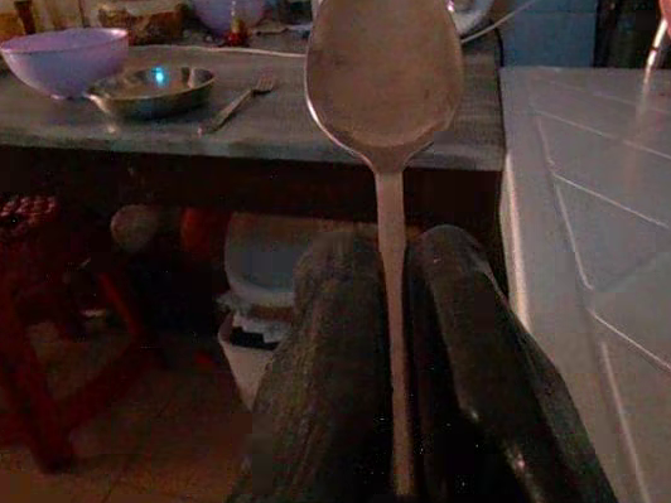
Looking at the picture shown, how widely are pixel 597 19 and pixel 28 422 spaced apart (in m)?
1.130

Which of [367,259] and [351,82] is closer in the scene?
[367,259]

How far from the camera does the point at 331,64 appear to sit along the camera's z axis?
0.127 meters

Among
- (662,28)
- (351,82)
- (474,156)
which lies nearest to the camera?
(351,82)

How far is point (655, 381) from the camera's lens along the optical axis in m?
0.196

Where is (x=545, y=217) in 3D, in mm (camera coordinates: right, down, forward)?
(132, -22, 315)

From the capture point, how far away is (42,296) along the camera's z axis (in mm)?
937

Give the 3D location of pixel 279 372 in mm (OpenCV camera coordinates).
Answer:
(-7, 15, 66)

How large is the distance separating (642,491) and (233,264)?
832 mm

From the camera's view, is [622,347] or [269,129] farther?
[269,129]

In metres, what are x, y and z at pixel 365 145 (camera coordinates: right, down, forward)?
(0.007, -0.026, 0.125)

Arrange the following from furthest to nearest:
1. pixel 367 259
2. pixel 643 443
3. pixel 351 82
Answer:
pixel 643 443 → pixel 351 82 → pixel 367 259

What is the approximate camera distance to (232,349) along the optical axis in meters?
0.905

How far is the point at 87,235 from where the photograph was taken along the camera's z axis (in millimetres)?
912

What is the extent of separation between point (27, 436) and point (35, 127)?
61.8cm

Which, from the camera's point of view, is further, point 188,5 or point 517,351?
point 188,5

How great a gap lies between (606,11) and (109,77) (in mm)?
692

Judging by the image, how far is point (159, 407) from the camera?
42.84 inches

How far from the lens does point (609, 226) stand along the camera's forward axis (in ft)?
0.986

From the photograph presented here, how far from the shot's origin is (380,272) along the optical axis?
0.081 metres

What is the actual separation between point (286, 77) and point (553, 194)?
1.377 feet

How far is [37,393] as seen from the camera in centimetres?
88.3
